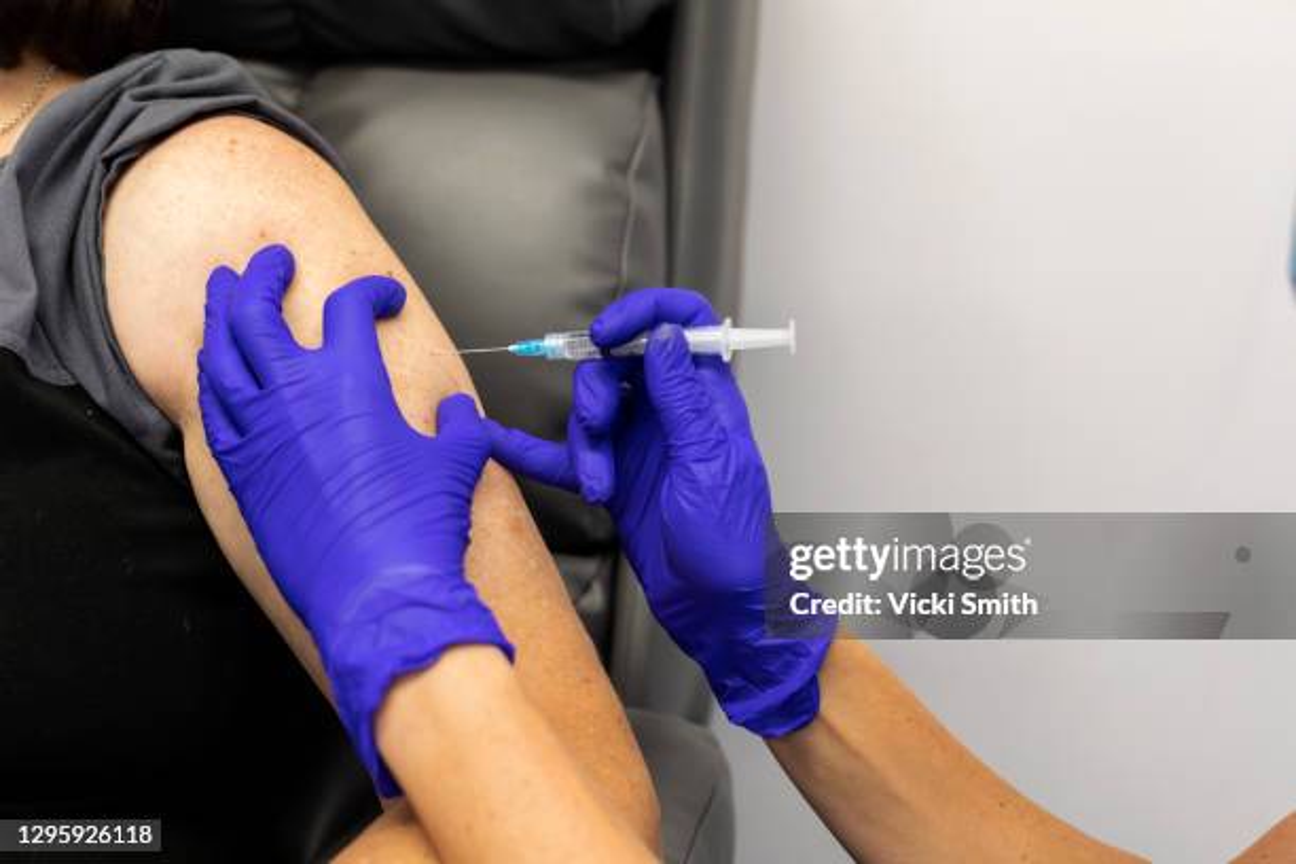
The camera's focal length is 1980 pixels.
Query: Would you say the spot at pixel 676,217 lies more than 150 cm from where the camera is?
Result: no
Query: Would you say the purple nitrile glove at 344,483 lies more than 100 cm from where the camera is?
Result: no
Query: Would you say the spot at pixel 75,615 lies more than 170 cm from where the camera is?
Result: no
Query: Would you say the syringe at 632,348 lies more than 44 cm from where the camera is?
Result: yes
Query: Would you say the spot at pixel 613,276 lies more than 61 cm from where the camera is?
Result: yes
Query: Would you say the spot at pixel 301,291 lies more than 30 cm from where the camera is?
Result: yes
